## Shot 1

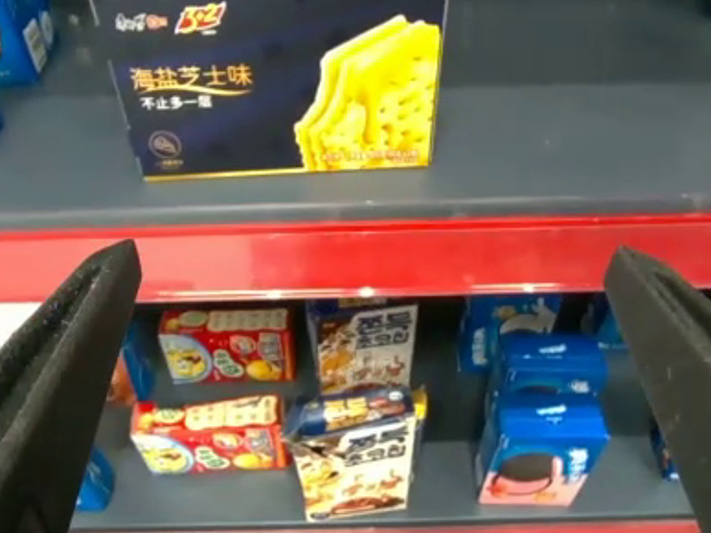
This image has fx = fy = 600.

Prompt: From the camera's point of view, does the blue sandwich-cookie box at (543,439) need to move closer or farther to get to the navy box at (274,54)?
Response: closer

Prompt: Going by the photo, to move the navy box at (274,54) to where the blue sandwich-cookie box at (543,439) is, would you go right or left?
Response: right

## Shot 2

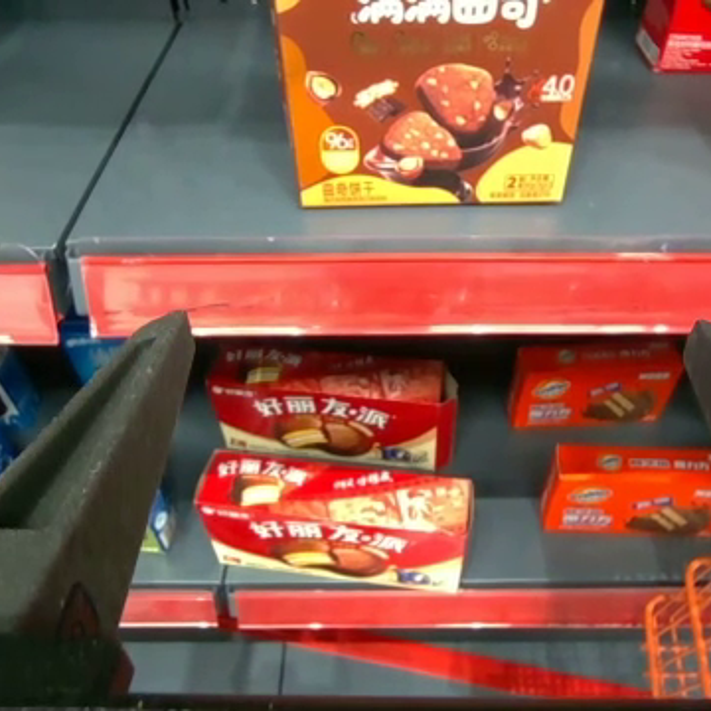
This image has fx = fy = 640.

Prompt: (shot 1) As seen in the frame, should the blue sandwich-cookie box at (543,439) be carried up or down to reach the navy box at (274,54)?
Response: up

